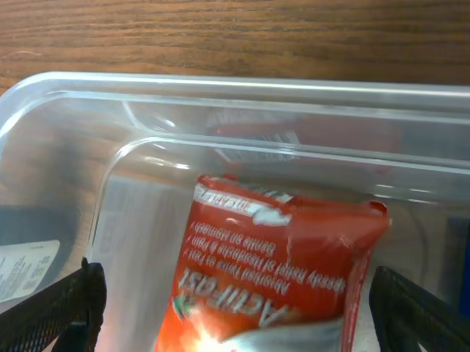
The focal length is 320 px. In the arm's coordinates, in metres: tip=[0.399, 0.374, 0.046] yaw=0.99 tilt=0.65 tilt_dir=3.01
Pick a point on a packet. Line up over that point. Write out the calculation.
Packet: pixel (277, 244)
Where the gripper would land: (238, 289)
Gap right in the picture ~ 0.013 m
Gap up in the picture ~ 0.013 m
Picture right, in the arm's axes = (cos(yaw), sin(yaw)) = (cos(0.99), sin(0.99)) = (0.549, 0.836)
Picture up, in the arm's axes = (-sin(yaw), cos(yaw)) = (-0.836, 0.549)
Move = gap right * picture right + gap up * picture up = 0.013 * (0.549, 0.836) + 0.013 * (-0.836, 0.549) = (-0.004, 0.018) m
New position = tip + move = (0.399, 0.374) + (-0.004, 0.018) = (0.395, 0.392) m
Distance to move = sqrt((-0.004)**2 + 0.018**2) = 0.018 m
Lined up before the move (within 0.02 m)? 0.018 < 0.02, so yes
